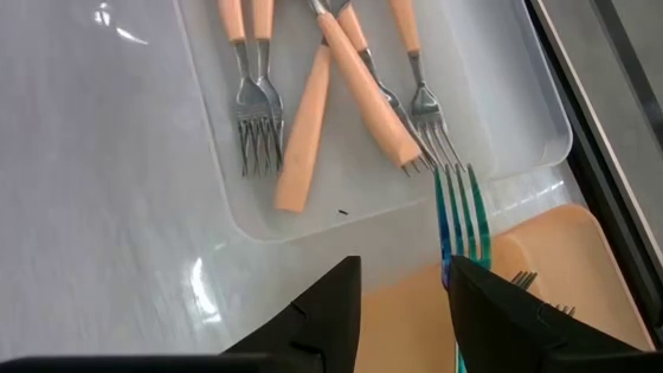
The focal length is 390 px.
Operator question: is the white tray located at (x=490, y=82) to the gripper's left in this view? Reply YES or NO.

NO.

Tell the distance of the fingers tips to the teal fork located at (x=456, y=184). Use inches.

Approximately 3.9 inches.

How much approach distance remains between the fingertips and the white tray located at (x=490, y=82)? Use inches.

Approximately 7.6 inches.

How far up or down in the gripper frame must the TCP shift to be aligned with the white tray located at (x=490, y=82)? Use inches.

Up 1.8 inches.

